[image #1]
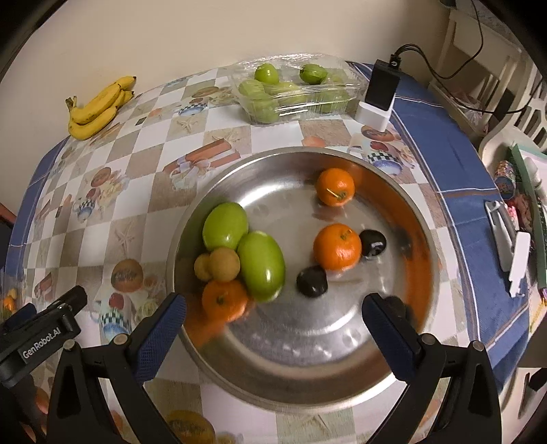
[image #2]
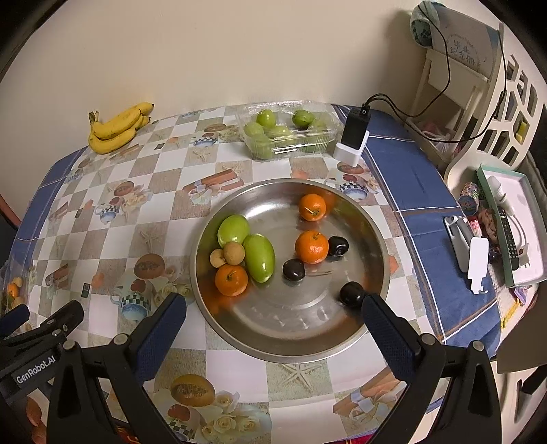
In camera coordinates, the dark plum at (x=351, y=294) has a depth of 221 mm.
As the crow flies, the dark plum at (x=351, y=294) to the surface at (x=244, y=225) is 152 mm.
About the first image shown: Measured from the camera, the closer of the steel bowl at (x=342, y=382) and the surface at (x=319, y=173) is the steel bowl at (x=342, y=382).
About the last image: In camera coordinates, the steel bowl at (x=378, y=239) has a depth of 241 mm.
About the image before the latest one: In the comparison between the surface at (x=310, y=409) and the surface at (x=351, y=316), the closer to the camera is the surface at (x=310, y=409).
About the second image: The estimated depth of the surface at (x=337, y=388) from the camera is 175 mm.
